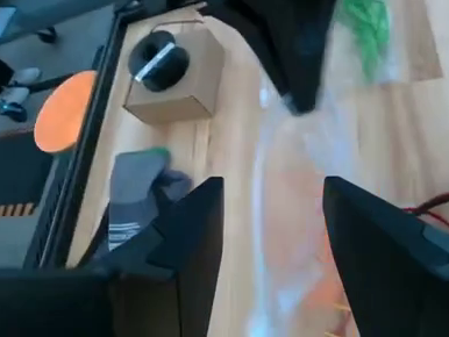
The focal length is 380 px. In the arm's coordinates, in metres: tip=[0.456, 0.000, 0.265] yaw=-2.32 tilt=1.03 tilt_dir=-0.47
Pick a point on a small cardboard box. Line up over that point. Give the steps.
Small cardboard box: at (185, 102)
Where the gripper would land: (391, 321)
Gap right in the image: about -0.175 m
Gap up in the image: about 0.238 m
Image right, in the arm's axes = (cos(yaw), sin(yaw)) = (cos(-2.32), sin(-2.32)) = (-0.681, -0.732)
Image up, in the arm's axes = (-sin(yaw), cos(yaw)) = (0.732, -0.681)
Move = gap right * image right + gap up * image up = -0.175 * (-0.681, -0.732) + 0.238 * (0.732, -0.681) = (0.293, -0.034) m
Target = tip + move = (0.456, 0.000) + (0.293, -0.034) = (0.749, -0.034) m
Length of the move = sqrt(0.293^2 + (-0.034)^2) = 0.295 m
Lined up before the move (within 0.02 m)? 0.295 >= 0.02, so no
